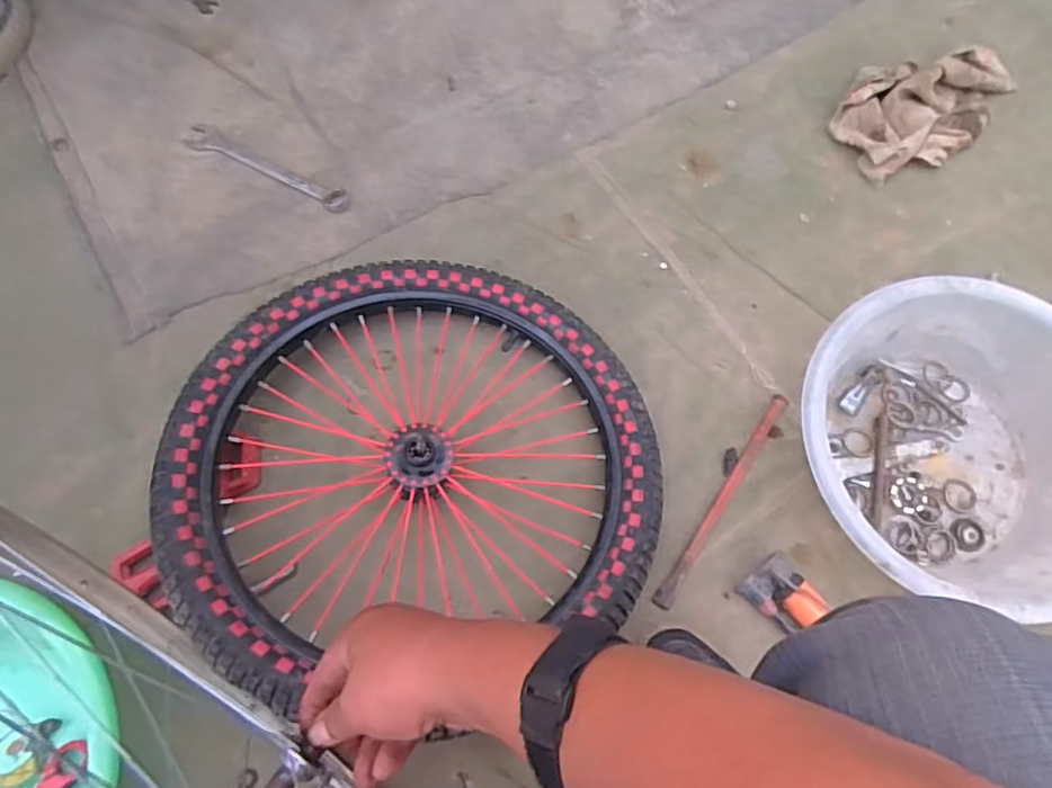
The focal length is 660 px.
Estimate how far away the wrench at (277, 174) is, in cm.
85.2
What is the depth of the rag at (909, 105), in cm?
89.3
